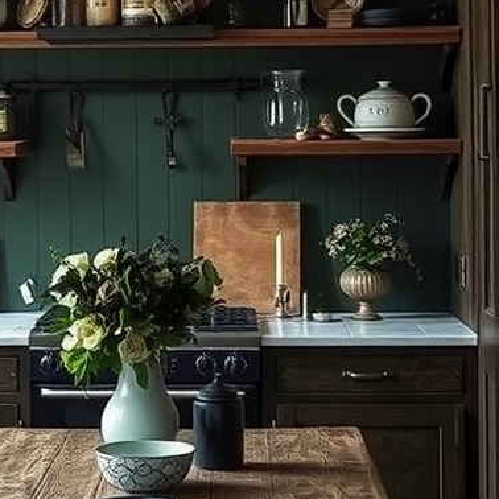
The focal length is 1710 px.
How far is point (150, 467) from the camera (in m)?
3.256
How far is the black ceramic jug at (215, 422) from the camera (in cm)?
353.1
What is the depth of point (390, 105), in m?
5.543
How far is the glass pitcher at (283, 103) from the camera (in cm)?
564.1
